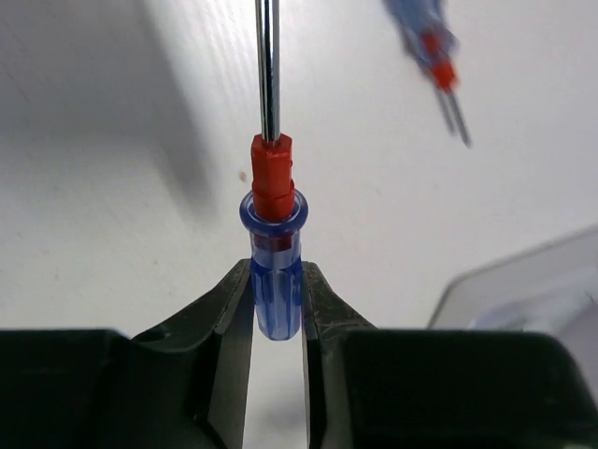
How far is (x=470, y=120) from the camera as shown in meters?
0.246

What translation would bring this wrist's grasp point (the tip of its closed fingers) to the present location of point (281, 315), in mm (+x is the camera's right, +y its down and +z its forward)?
(1, 16, -11)

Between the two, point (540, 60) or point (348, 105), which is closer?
point (348, 105)

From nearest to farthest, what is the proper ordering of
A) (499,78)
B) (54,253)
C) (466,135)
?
(54,253) → (499,78) → (466,135)

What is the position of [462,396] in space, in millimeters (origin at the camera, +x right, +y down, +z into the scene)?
(14, 14, 31)

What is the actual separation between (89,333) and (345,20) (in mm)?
176

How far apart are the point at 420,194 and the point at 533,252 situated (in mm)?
245

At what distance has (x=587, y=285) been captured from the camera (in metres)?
0.544

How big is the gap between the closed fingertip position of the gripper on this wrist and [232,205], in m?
0.085

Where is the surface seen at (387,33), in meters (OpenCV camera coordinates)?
(0.048, -0.097, 0.182)

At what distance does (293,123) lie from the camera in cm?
19.8

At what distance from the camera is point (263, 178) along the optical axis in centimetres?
10.2

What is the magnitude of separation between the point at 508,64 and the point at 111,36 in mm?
221

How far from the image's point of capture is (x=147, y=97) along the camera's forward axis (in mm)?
162

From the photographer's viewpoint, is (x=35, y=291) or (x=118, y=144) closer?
(x=118, y=144)

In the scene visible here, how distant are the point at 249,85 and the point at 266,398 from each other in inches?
15.66

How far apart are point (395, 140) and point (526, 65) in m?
0.095

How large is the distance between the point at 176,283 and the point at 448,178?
0.217 meters

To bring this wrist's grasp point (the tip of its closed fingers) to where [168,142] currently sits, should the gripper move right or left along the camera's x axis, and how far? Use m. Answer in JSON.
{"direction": "left", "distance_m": 0.055}

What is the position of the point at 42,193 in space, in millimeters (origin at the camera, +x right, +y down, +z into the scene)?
(-120, -17, 174)

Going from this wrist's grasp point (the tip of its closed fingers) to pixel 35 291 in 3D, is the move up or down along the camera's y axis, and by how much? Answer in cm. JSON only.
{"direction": "down", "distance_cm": 2.0}

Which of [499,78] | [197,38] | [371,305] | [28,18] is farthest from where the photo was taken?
[371,305]

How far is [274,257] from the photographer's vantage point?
12.0cm

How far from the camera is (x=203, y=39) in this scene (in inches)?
6.06

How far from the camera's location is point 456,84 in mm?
220

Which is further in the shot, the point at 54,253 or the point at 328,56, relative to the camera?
the point at 54,253

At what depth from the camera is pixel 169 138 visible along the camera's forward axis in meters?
0.179
